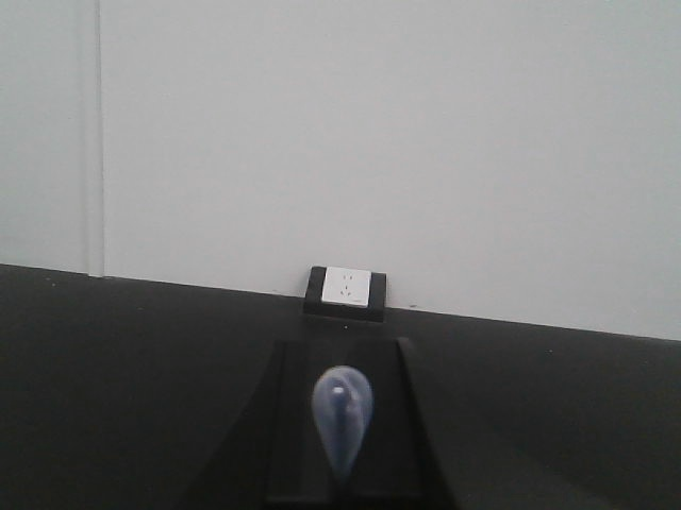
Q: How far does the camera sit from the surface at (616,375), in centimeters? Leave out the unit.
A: 80.4
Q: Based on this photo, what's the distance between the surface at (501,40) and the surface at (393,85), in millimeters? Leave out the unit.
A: 196
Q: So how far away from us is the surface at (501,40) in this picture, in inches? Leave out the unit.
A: 35.5
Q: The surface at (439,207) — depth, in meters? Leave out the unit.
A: 0.971
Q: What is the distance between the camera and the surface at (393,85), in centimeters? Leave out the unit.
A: 93.3
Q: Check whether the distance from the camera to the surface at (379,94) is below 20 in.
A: nope
